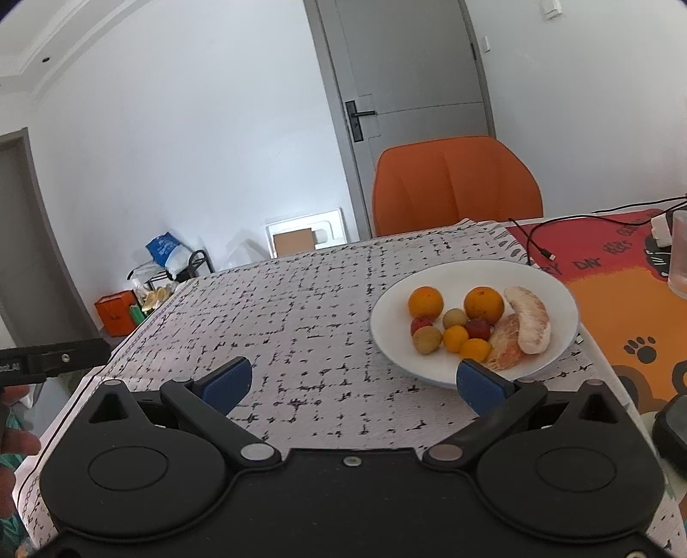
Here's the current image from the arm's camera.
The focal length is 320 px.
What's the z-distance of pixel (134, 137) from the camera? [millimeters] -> Approximately 1633 mm.
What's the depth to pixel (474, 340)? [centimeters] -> Maybe 27.2 cm.
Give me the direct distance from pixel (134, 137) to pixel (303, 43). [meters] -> They're about 1.280 m apart.
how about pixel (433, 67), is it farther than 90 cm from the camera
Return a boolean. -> True
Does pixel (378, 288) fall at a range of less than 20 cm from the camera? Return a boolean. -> False
